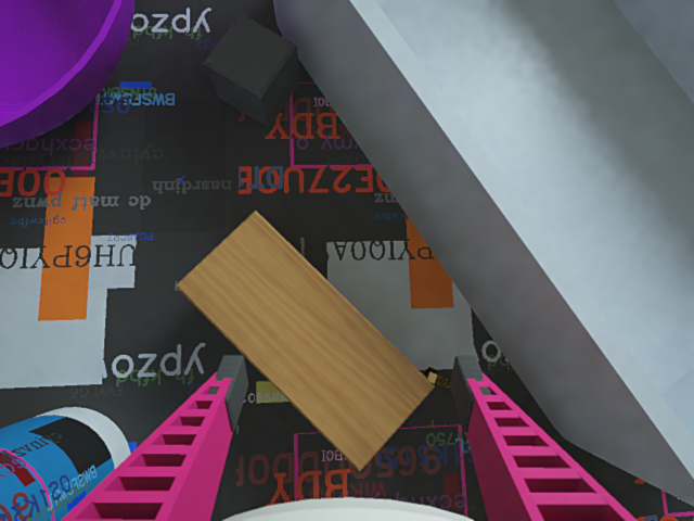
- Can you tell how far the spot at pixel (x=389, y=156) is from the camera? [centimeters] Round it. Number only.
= 19
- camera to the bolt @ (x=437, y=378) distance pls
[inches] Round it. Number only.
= 8
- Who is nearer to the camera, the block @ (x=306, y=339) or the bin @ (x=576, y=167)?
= block
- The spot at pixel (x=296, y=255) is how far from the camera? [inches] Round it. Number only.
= 6
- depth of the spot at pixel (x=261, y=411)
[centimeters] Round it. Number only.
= 19
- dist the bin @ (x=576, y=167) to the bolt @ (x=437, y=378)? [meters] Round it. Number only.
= 0.14
